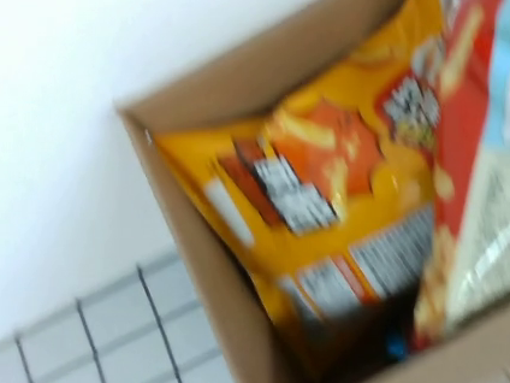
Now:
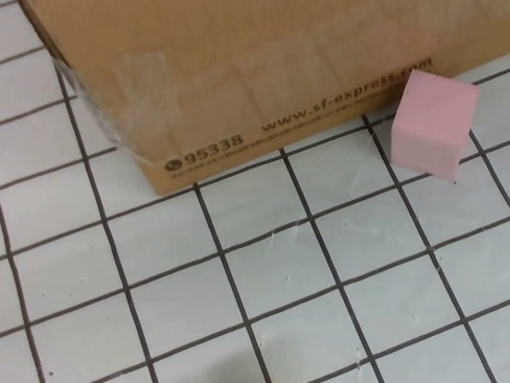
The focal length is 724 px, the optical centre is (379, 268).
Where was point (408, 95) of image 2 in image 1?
out of view
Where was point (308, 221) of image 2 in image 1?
out of view
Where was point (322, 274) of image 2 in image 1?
out of view
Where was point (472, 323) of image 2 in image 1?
out of view
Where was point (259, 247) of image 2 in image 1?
out of view
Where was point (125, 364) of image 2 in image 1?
out of view
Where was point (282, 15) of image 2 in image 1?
out of view
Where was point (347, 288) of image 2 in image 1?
out of view
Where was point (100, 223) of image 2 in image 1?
out of view
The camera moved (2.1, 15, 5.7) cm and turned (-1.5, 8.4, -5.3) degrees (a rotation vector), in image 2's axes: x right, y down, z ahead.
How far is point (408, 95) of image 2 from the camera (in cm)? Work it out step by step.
Match in image 1: out of view, so can't triangulate
Estimated depth ≈ 36.3 cm
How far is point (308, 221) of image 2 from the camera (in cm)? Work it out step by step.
Match in image 1: out of view, so can't triangulate
Estimated depth ≈ 38.0 cm
